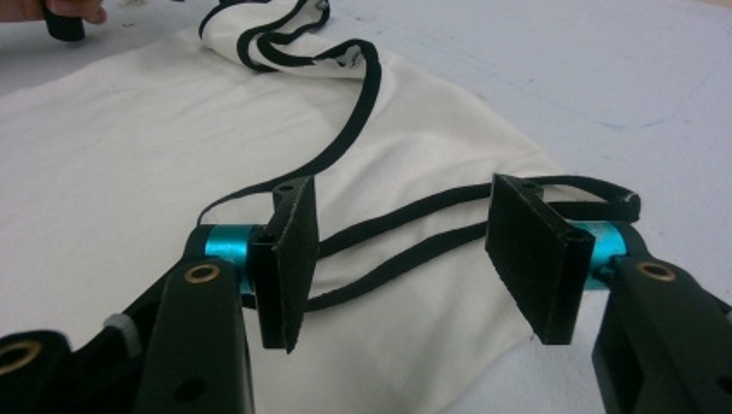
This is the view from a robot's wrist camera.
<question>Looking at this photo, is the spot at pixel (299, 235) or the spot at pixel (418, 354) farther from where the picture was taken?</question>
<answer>The spot at pixel (418, 354).</answer>
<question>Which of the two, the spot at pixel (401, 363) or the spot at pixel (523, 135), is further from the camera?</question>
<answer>The spot at pixel (523, 135).</answer>
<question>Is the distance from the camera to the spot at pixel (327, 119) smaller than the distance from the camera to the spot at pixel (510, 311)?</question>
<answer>No.</answer>
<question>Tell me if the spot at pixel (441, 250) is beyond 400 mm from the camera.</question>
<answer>No.</answer>
